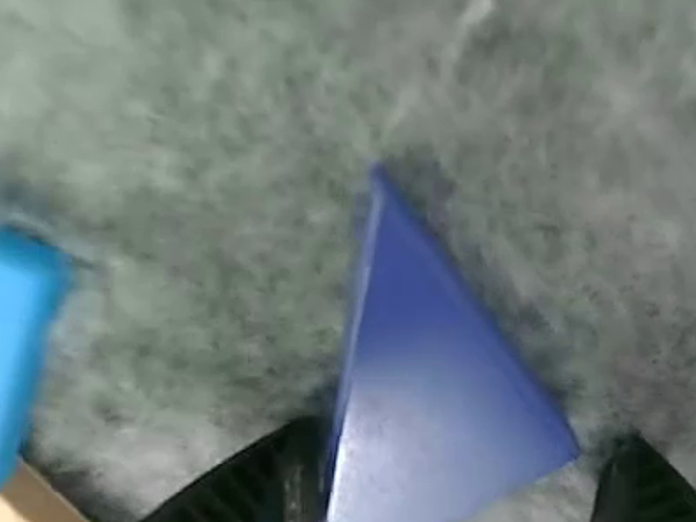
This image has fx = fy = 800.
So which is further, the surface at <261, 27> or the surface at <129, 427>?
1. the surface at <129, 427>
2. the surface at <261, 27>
1
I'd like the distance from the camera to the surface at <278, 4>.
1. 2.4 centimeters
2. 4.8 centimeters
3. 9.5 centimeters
3
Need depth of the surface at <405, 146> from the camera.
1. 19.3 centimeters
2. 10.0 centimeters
2
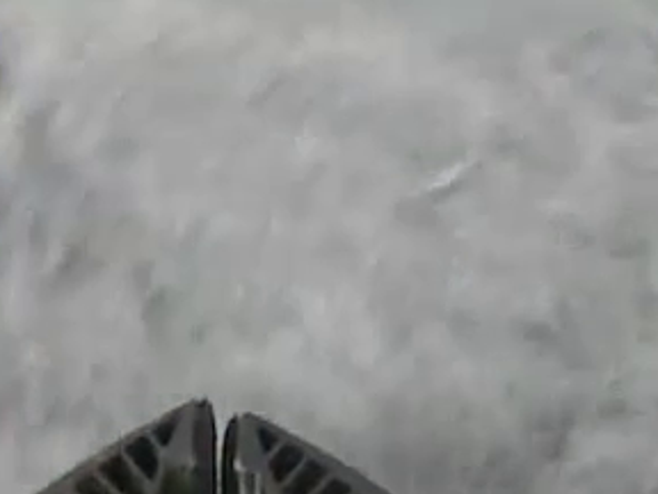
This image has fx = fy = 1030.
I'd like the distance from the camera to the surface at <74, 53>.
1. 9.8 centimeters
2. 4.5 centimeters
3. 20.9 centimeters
3
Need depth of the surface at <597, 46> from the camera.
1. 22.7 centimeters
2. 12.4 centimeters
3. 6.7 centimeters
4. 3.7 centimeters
1
